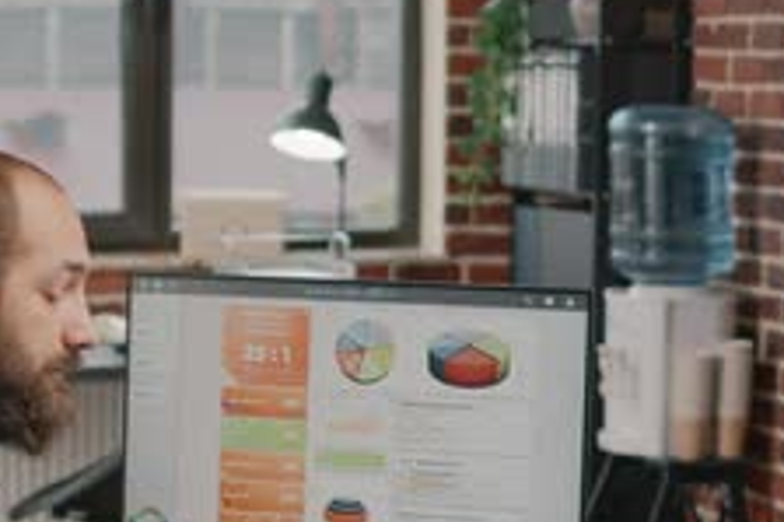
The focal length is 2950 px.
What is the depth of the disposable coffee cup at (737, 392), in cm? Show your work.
Edges: (737, 339), (730, 461)
Real size: about 26.0 cm
Apparent size = sqrt((737 - 730)^2 + (461 - 339)^2) = 122 px
Distance = focal length * real size / apparent size = 2950 * 26.0 / 122 = 628.7 cm
